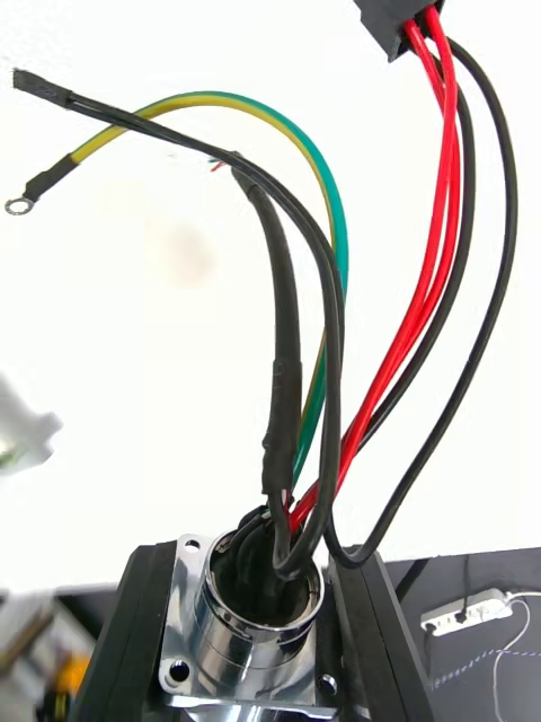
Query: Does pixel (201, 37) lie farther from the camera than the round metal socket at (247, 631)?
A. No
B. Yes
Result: B. Yes
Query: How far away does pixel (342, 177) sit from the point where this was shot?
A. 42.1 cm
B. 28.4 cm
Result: B. 28.4 cm
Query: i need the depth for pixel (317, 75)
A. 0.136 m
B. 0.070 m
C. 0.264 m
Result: C. 0.264 m
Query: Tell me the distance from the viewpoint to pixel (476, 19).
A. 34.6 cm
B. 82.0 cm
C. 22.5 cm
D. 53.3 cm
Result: C. 22.5 cm
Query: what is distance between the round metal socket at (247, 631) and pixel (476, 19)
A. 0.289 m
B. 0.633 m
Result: A. 0.289 m
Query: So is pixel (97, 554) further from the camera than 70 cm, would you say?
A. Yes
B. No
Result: B. No
